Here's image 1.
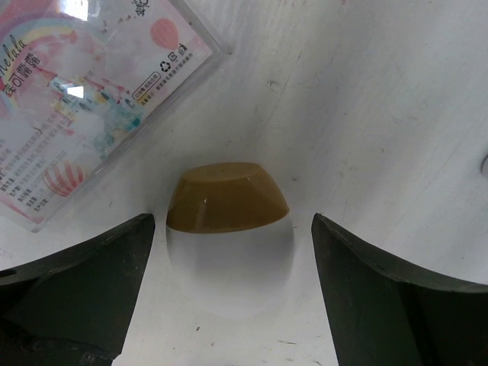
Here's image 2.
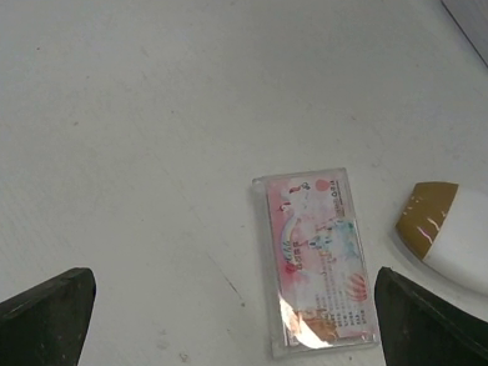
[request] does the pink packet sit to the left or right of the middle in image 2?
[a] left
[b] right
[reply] b
